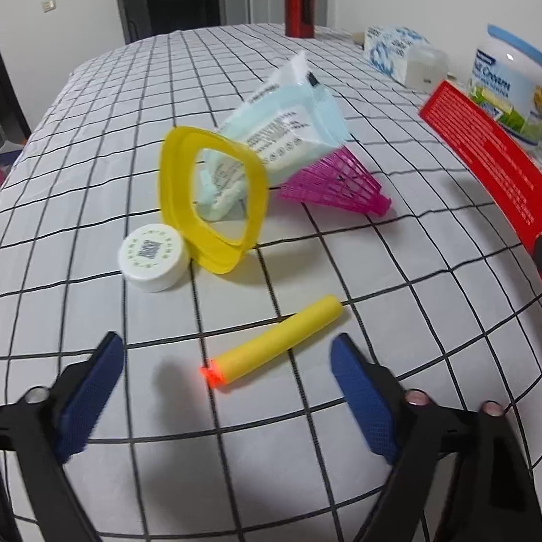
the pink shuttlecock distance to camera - 0.176 metres.
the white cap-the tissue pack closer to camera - The white cap.
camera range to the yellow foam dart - 0.123 metres.
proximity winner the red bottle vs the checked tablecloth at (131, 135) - The checked tablecloth.
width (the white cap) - 0.037 metres.
